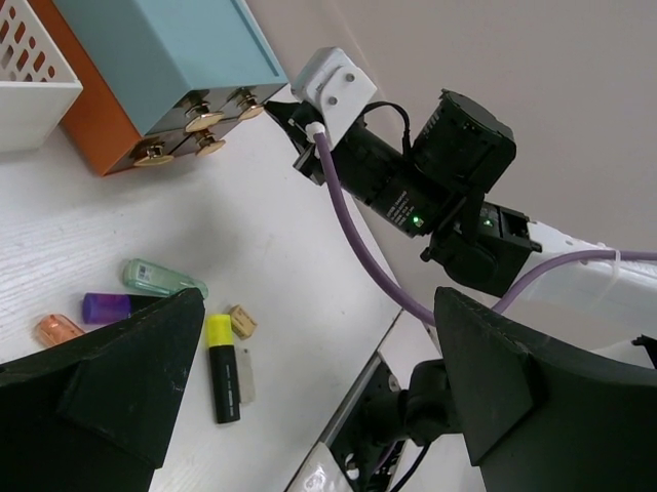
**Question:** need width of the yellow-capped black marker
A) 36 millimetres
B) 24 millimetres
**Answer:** B

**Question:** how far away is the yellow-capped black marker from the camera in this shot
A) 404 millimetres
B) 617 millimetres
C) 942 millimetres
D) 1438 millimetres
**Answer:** A

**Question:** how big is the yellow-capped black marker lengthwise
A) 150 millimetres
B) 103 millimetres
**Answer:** B

